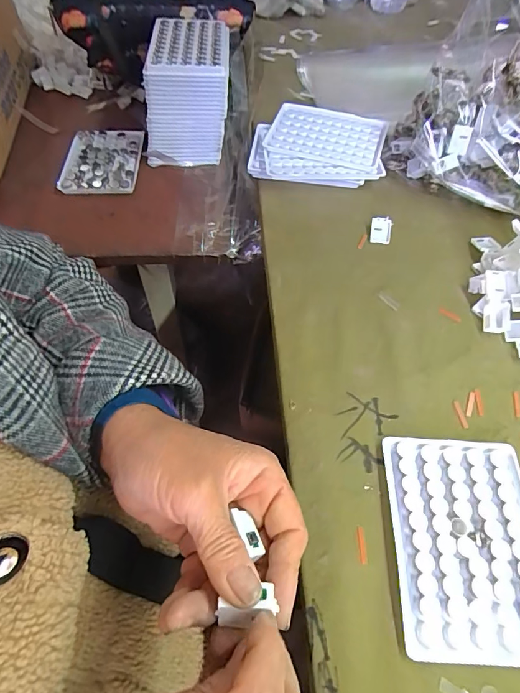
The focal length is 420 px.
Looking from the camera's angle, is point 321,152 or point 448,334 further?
point 321,152

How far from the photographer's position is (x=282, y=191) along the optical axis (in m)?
0.462

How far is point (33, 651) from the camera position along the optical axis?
177 millimetres

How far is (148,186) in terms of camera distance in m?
0.523

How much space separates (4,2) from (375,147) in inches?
21.88

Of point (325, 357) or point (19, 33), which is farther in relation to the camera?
point (19, 33)

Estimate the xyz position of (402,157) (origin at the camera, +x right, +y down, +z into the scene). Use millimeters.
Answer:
(162, -215, 472)

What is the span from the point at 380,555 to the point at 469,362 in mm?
173

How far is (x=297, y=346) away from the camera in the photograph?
0.343 metres

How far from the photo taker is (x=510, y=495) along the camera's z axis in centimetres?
28.0

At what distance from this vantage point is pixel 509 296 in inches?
14.24

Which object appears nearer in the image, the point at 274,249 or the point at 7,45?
the point at 274,249

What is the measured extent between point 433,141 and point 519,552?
0.377m

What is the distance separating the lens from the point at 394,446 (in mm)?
300

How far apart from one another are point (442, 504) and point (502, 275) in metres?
0.214

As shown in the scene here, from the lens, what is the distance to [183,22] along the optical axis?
0.505 metres

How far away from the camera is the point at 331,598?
0.250 metres

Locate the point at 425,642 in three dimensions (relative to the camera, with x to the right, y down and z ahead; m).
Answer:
(0.095, 0.170, 0.239)

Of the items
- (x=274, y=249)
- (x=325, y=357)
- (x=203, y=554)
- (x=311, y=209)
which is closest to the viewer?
(x=203, y=554)

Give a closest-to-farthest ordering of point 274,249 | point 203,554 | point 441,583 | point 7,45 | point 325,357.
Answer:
point 203,554 → point 441,583 → point 325,357 → point 274,249 → point 7,45

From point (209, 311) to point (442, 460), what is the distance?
853 mm

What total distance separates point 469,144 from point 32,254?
1.392 feet

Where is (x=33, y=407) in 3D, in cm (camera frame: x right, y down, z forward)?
(-12.1, 3.2, 22.2)
